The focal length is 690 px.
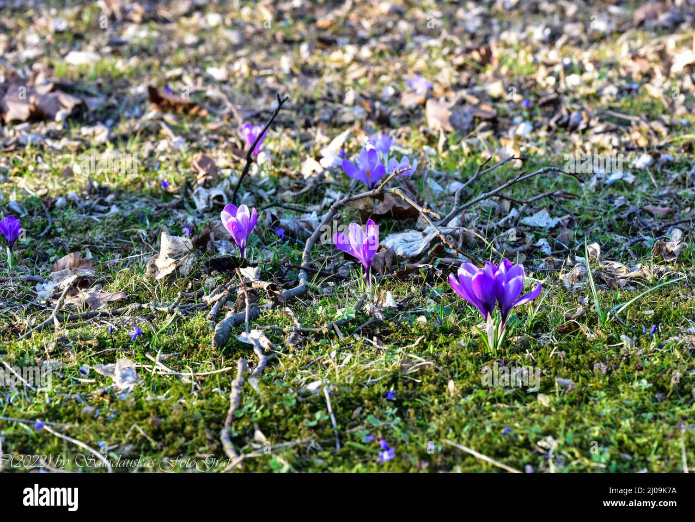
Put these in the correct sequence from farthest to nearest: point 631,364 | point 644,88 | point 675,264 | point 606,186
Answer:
1. point 644,88
2. point 606,186
3. point 675,264
4. point 631,364

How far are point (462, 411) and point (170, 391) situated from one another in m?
1.02

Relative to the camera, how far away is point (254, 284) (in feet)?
9.84

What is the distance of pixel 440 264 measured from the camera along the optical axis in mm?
3172

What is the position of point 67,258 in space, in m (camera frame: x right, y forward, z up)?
(-1.34, 3.31, 0.01)

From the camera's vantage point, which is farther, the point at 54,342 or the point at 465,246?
the point at 465,246

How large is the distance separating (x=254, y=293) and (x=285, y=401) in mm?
739

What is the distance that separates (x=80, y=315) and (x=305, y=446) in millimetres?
1219

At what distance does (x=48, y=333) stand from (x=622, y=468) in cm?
217

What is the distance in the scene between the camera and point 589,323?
2.73m

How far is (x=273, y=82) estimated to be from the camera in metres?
5.67

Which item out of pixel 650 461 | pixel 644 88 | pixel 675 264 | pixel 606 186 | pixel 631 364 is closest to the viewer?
pixel 650 461

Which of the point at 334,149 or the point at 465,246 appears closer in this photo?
the point at 465,246

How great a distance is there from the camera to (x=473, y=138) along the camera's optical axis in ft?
15.3

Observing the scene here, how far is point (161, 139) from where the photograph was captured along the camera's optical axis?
4785mm

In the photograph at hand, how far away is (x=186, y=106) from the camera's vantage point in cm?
510

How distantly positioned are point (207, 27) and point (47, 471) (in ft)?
18.1

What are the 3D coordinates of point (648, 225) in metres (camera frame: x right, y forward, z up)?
(1.55, 3.55, 0.19)

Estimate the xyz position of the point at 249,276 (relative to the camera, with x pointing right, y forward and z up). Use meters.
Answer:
(-0.43, 3.04, -0.07)

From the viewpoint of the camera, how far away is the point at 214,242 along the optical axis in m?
3.36

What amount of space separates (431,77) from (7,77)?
3449mm

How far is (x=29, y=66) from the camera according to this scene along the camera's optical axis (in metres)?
6.10
